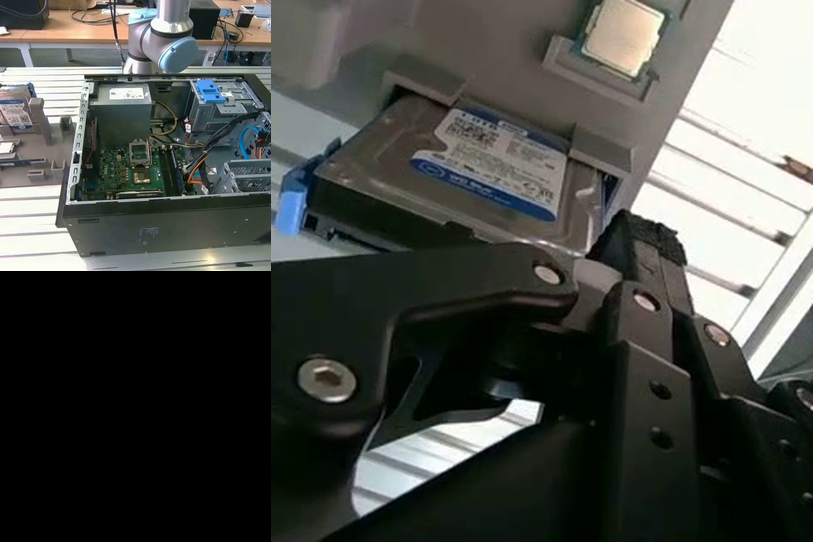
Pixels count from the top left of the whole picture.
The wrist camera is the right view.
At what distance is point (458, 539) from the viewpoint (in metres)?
0.068

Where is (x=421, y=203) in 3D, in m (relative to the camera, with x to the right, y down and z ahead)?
(-0.040, -0.023, 0.227)

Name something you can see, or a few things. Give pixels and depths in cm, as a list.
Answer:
- disk [474,164]: 27.4 cm

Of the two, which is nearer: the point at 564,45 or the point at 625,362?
the point at 625,362

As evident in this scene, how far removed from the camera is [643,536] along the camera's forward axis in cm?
6.8

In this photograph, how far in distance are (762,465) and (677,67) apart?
279mm

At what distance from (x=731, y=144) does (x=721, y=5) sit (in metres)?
0.074

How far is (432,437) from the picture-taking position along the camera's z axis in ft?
1.561

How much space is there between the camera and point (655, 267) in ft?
0.495

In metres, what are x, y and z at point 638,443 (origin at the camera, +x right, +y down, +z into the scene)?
(0.012, 0.022, 0.082)

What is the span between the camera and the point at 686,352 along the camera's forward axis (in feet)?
0.408

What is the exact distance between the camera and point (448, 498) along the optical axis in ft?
0.241

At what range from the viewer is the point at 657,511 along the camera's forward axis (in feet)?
0.237

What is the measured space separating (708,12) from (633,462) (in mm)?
291

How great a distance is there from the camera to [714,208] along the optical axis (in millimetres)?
376

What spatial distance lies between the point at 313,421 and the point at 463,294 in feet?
0.118

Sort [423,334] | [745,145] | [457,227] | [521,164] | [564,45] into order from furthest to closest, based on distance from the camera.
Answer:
[745,145]
[564,45]
[521,164]
[457,227]
[423,334]

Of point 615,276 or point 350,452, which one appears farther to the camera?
point 615,276
